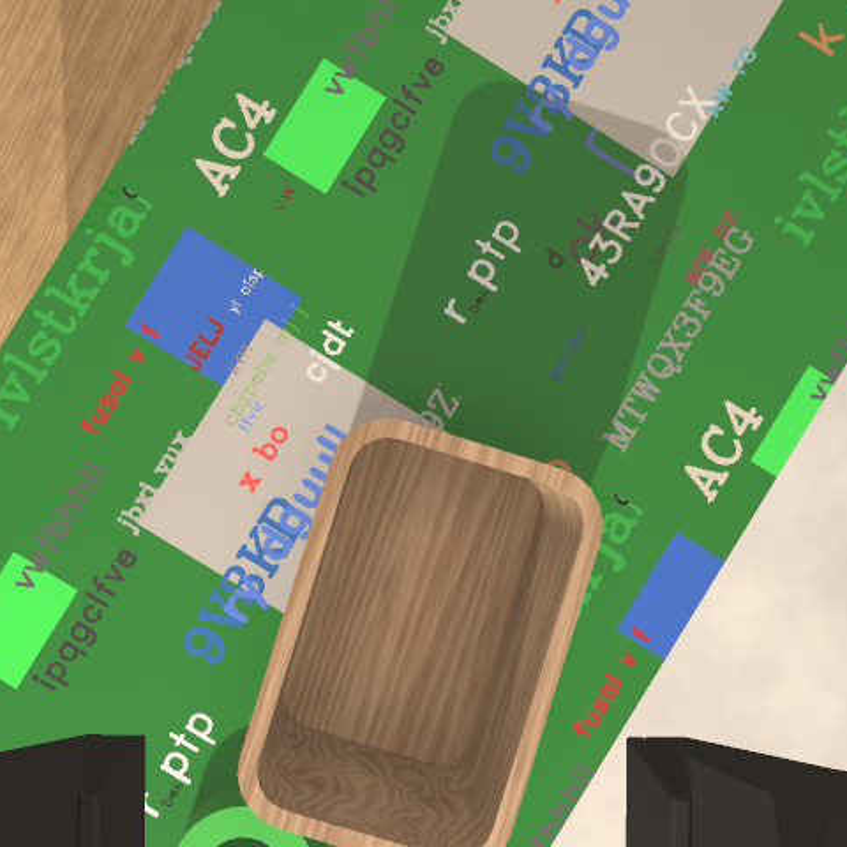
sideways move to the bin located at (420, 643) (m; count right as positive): 0.013
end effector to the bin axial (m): 0.231
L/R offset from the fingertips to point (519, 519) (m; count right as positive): 0.052
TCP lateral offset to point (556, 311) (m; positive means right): 0.068
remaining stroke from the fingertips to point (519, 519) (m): 0.231
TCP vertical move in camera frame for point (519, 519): up
